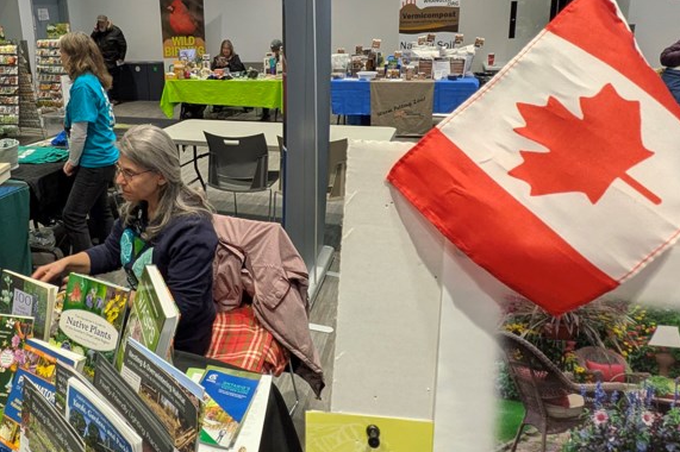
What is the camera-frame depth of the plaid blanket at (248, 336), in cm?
183.3
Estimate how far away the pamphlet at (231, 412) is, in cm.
123.8
